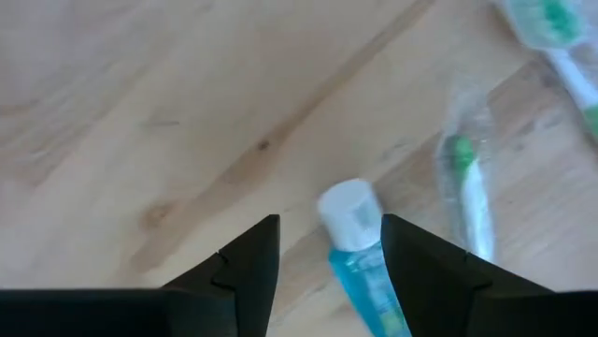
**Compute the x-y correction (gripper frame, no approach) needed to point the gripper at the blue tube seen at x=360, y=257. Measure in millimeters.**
The sideways and vertical offset from the gripper's axis to the blue tube seen at x=360, y=257 is 16 millimeters right and 26 millimeters down.

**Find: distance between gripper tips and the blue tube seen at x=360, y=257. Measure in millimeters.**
Distance from the claw tips to the blue tube seen at x=360, y=257 is estimated at 34 millimeters.

